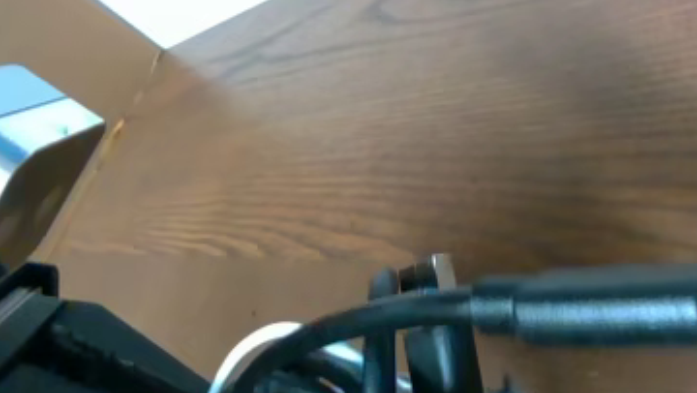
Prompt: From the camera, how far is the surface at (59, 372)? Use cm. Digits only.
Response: 15.8

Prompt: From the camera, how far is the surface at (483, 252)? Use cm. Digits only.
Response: 34.7

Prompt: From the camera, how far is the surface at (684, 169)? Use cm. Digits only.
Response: 28.7

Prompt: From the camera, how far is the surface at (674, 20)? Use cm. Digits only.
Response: 33.7

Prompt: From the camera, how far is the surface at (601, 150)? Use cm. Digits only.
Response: 32.6

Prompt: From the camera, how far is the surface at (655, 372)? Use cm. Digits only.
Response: 24.8

